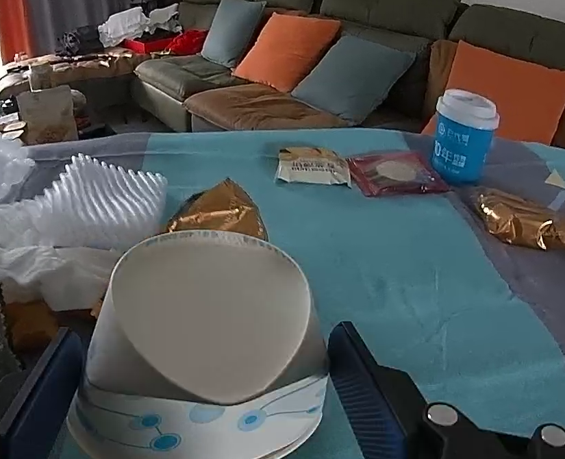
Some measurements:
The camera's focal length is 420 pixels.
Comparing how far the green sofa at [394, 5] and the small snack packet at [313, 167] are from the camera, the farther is the green sofa.
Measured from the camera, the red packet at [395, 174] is 35.4 cm away.
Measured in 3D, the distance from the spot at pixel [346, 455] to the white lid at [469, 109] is 29.2 cm.
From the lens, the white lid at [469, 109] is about 32.8 cm away.
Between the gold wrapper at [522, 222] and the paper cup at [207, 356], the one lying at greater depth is the gold wrapper.
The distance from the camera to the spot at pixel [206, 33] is 237.0 cm.
